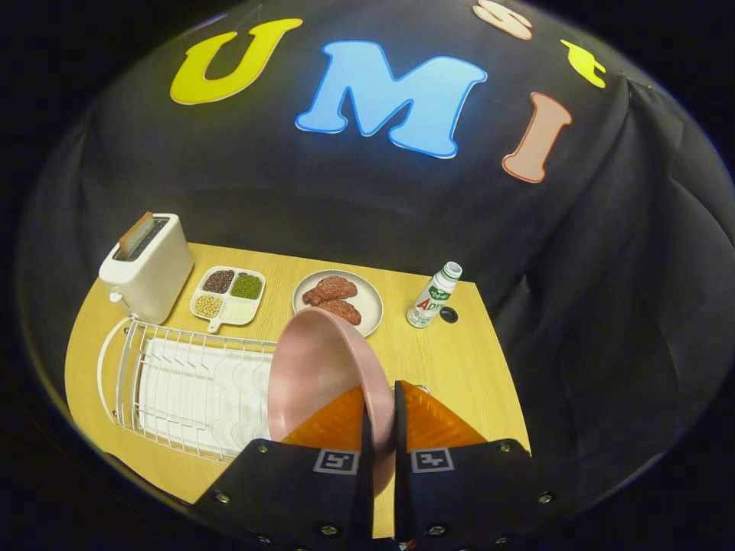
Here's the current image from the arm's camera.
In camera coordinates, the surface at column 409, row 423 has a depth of 8.9 cm.
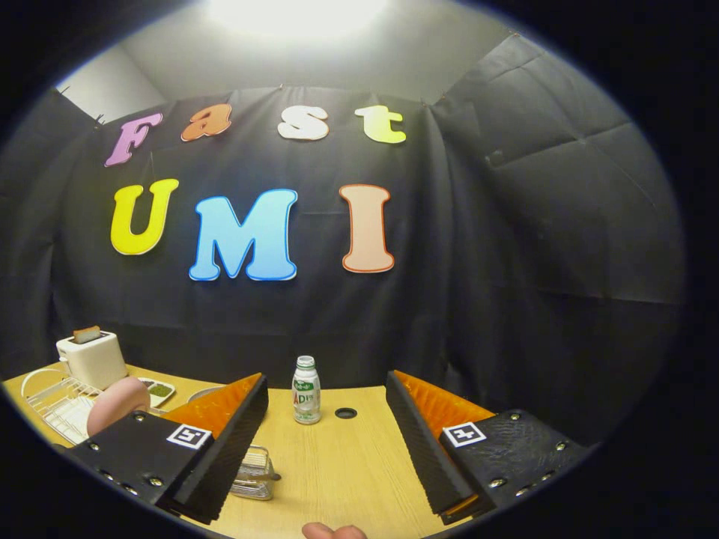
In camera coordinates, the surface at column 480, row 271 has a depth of 67.8 cm.
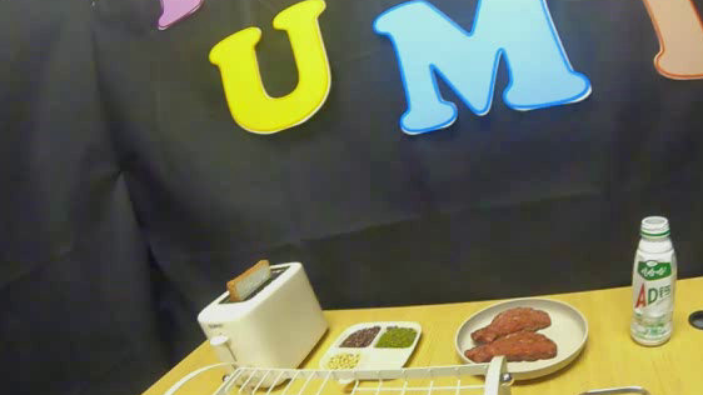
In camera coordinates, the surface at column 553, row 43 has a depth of 58.4 cm.
